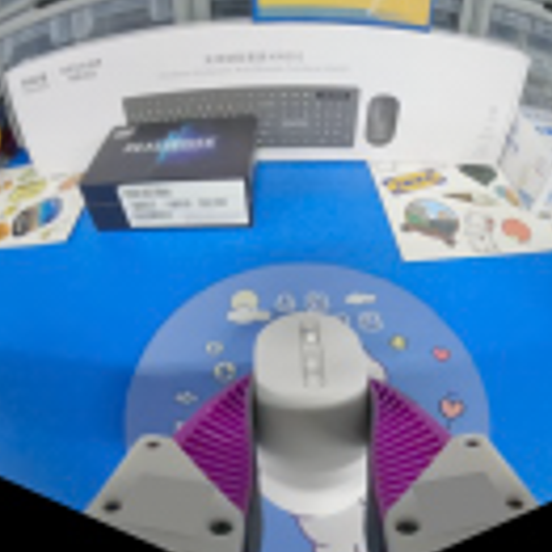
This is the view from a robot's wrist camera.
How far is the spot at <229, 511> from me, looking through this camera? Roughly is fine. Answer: Approx. 8 cm.
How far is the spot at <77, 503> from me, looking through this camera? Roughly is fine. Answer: Approx. 16 cm.
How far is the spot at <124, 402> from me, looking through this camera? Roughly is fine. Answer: Approx. 21 cm.
